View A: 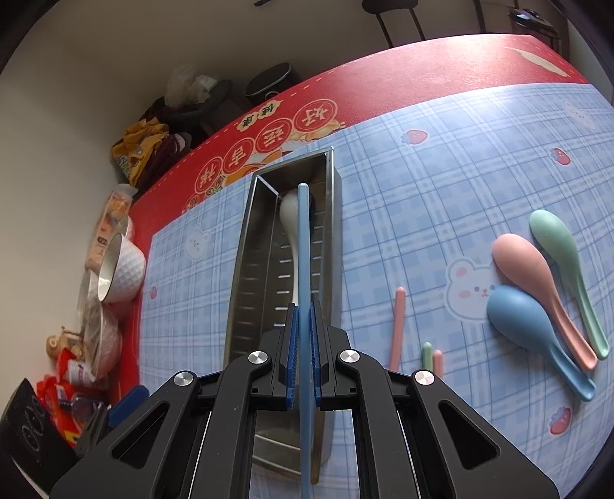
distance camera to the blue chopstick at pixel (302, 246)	13.1 cm
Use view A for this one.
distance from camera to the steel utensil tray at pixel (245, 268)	21.8 cm
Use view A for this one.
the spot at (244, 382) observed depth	6.6 cm
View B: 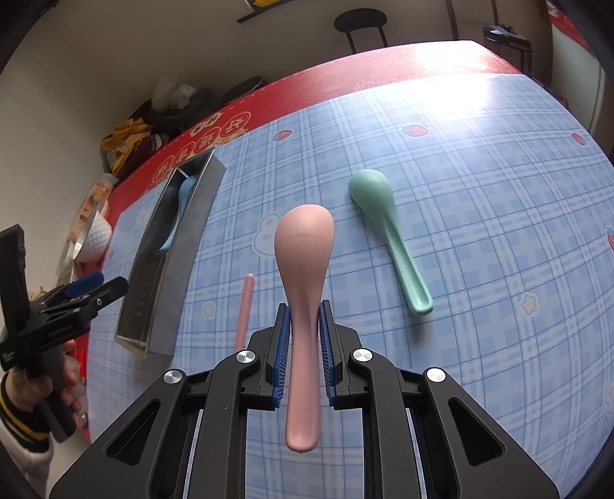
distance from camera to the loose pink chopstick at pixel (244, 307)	20.8 cm
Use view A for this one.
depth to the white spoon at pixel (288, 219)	23.4 cm
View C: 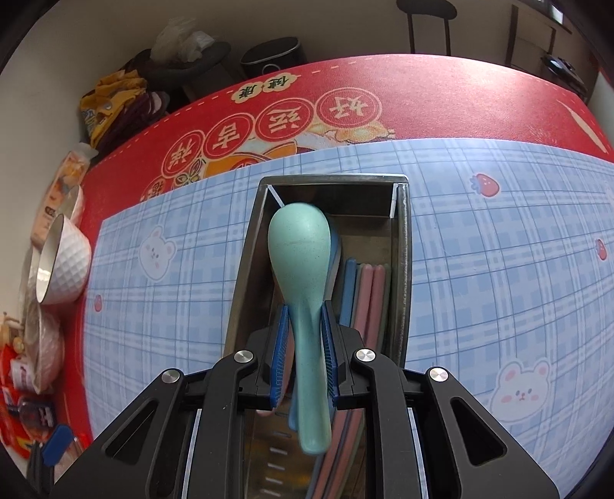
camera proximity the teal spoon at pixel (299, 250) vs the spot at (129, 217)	the teal spoon at pixel (299, 250)
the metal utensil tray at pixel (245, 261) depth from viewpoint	13.8 cm
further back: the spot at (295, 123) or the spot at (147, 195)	the spot at (147, 195)
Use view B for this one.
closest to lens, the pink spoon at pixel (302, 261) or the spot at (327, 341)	the spot at (327, 341)
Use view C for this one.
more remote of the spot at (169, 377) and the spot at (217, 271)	the spot at (217, 271)
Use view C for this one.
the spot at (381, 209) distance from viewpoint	15.8 cm
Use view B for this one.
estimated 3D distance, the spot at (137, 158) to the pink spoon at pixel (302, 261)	94.8 cm
